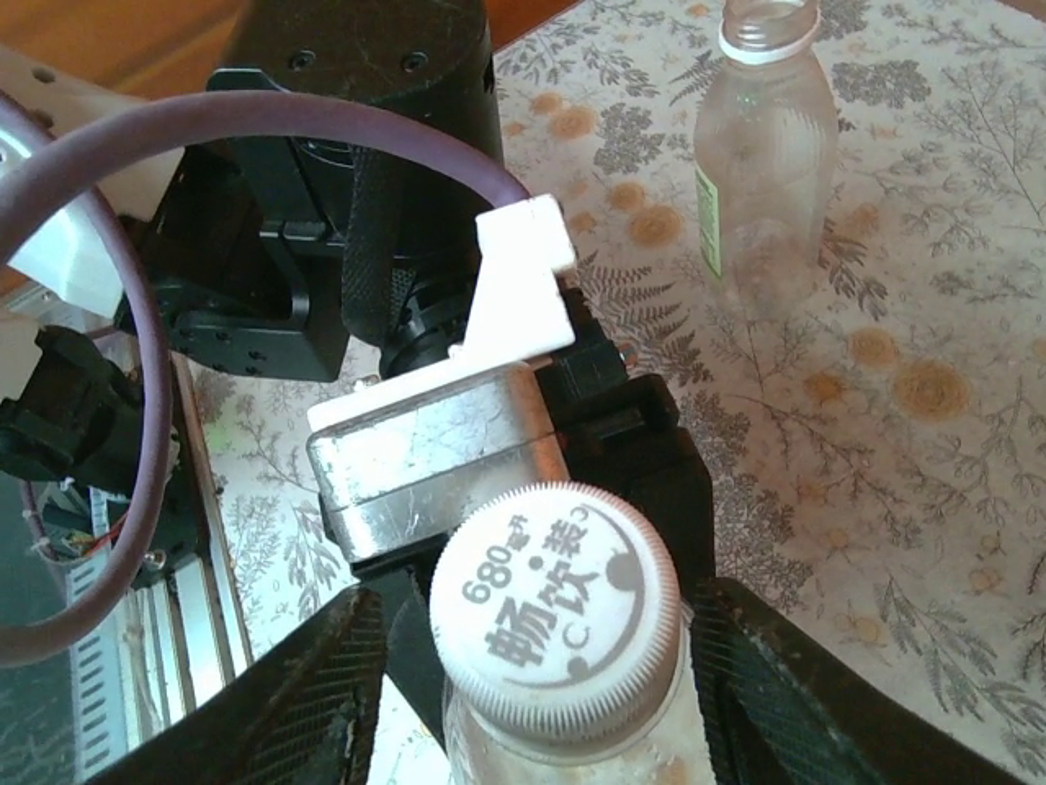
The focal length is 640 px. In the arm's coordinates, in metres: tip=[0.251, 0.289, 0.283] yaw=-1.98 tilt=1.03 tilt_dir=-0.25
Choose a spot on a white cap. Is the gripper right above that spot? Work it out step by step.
White cap: at (556, 610)
Spot straight below the gripper: (538, 611)
Gap right in the picture ≈ 0.009 m
Gap up in the picture ≈ -0.006 m
Picture right, in the arm's axes = (cos(yaw), sin(yaw)) = (cos(-1.98), sin(-1.98)) = (-0.398, -0.917)
Picture up, in the arm's axes = (-sin(yaw), cos(yaw)) = (0.917, -0.398)
Move = gap right · picture right + gap up · picture up = 0.009 · (-0.398, -0.917) + (-0.006) · (0.917, -0.398) = (-0.009, -0.006) m
Goal = tip + move = (0.251, 0.289) + (-0.009, -0.006) = (0.242, 0.283) m
Distance to move = √((-0.009)² + (-0.006)²) = 0.011 m
Lined up (within 0.02 m)? 0.011 < 0.02, so yes
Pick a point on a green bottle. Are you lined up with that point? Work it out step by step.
Green bottle: at (764, 164)
Spot straight below the gripper: (538, 611)
Gap right in the picture ≈ 0.084 m
Gap up in the picture ≈ 0.235 m
Picture right, in the arm's axes = (cos(yaw), sin(yaw)) = (cos(-1.98), sin(-1.98)) = (-0.398, -0.917)
Picture up, in the arm's axes = (-sin(yaw), cos(yaw)) = (0.917, -0.398)
Move = gap right · picture right + gap up · picture up = 0.084 · (-0.398, -0.917) + 0.235 · (0.917, -0.398) = (0.182, -0.171) m
Goal = tip + move = (0.251, 0.289) + (0.182, -0.171) = (0.433, 0.118) m
Distance to move = √(0.182² + (-0.171)²) = 0.250 m
Lined up (within 0.02 m)? 0.250 ≥ 0.02, so no
